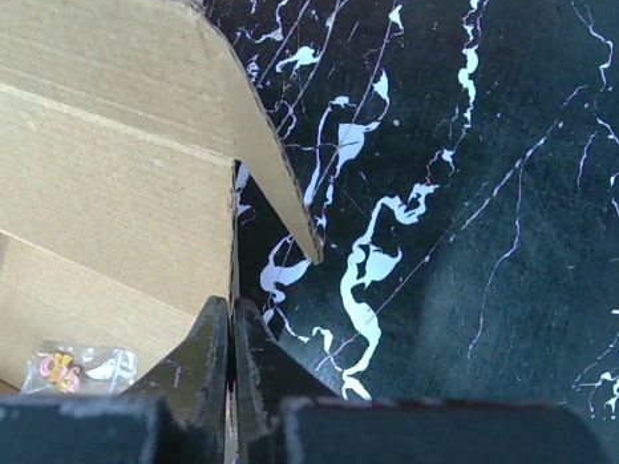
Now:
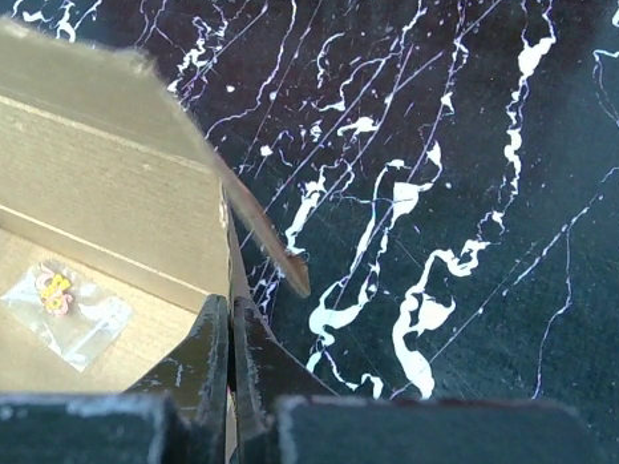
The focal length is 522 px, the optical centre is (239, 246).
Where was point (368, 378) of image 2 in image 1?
[319, 331]
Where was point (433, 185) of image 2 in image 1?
[380, 124]
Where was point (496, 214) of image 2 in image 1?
[446, 153]
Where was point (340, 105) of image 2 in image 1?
[277, 34]
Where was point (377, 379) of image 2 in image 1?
[327, 331]
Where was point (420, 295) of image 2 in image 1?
[367, 247]
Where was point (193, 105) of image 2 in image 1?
hidden
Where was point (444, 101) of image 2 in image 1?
[392, 18]
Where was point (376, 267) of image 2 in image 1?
[323, 220]
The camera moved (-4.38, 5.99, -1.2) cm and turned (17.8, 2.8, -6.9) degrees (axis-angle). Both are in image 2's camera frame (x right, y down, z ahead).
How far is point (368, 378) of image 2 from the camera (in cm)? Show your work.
Match in image 1: (319, 331)
Lens distortion: small
Without the rotation = (319, 331) rotated by (-17.8, -2.8, 6.9) degrees = (278, 520)
Disparity in y = 520 − 378 = 142 px
Pixels from centre = 520 − 246 = 274 px
Depth = (focal length × move down − pixels from centre × move ahead) ÷ disparity = (522 × 5.99 − 274 × (-1.2)) ÷ 142 = (3126.78 − (-328.8)) ÷ 142 = 3455.58 ÷ 142 = 24.3 cm
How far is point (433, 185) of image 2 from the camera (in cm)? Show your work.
Match in image 1: (380, 124)
Lens distortion: small
Without the rotation = (380, 124) rotated by (-17.8, -2.8, 6.9) degrees = (354, 304)
Disparity in y = 304 − 185 = 119 px
Pixels from centre = 304 − 246 = 58 px
Depth = (focal length × move down − pixels from centre × move ahead) ÷ disparity = (522 × 5.99 − 58 × (-1.2)) ÷ 119 = (3126.78 − (-69.6)) ÷ 119 = 3196.38 ÷ 119 = 26.9 cm
